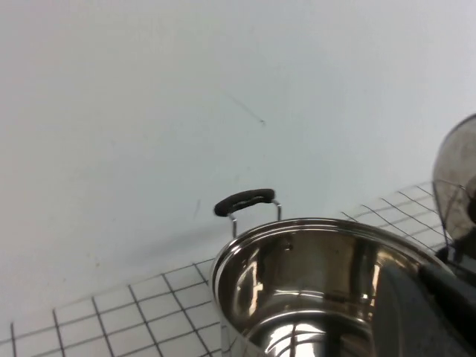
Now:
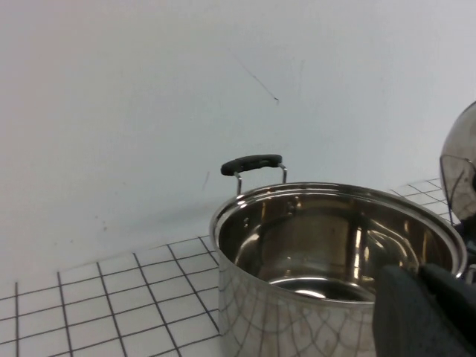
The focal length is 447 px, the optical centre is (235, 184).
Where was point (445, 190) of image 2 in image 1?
[439, 211]
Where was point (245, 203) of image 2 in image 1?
[240, 246]
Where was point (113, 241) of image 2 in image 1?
[108, 275]
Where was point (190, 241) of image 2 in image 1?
[186, 269]
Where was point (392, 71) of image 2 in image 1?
[383, 86]
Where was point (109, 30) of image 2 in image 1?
[95, 71]
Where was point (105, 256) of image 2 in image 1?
[100, 289]
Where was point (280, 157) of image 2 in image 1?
[272, 192]
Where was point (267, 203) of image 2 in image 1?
[263, 242]
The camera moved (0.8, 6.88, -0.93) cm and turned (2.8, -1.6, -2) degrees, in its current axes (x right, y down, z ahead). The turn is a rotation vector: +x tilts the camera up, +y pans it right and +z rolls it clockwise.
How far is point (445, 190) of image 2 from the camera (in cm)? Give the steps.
Match in image 1: (439, 211)
Lens distortion: small
Corrected for the turn = (439, 211) rotated by (-2.8, 1.6, 2) degrees = (454, 241)
Parallax in y = 241 - 190 = 51 px
Pixels from centre = 241 - 184 = 57 px
Depth = (focal length * move down - pixels from centre * move ahead) / parallax = (447 * 6.88 - 57 * (-0.93)) / 51 = (3075.36 - (-53.01)) / 51 = 3128.37 / 51 = 61.3 cm
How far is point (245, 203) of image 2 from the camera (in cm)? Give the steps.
Match in image 1: (240, 246)
Lens distortion: small
Corrected for the turn = (240, 246) rotated by (-2.8, 1.6, 2) degrees = (250, 269)
Parallax in y = 269 - 203 = 66 px
Pixels from centre = 269 - 184 = 85 px
Depth = (focal length * move down - pixels from centre * move ahead) / parallax = (447 * 6.88 - 85 * (-0.93)) / 66 = (3075.36 - (-79.05)) / 66 = 3154.41 / 66 = 47.8 cm
